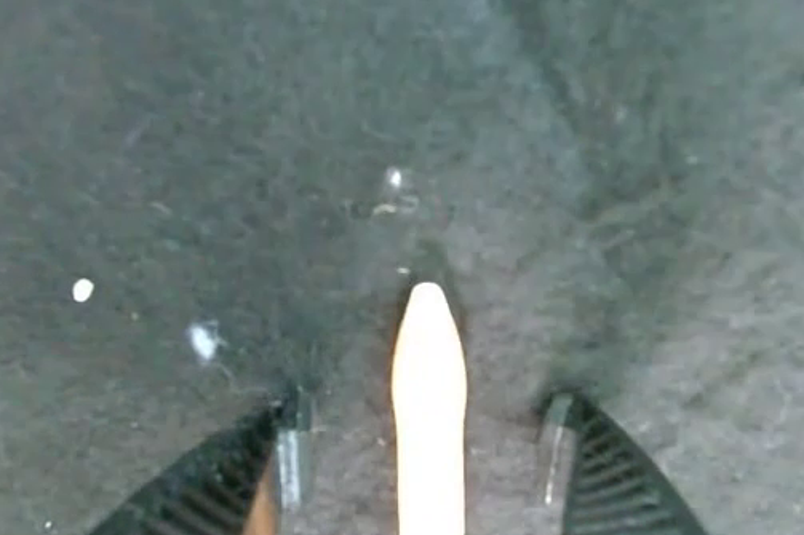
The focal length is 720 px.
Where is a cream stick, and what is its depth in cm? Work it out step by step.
Pixel: (429, 527)
Edge pixels: (396, 485), (463, 484)
Apparent span = √((463 − 396)² + (485 − 484)²) = 67 px
Physical span ≈ 1.3 cm
Depth = focal length × physical span ÷ apparent span = 720 × 1.3 ÷ 67 = 14.0 cm
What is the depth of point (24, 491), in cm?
15.7
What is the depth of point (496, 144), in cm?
11.0
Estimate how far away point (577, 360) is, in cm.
13.0
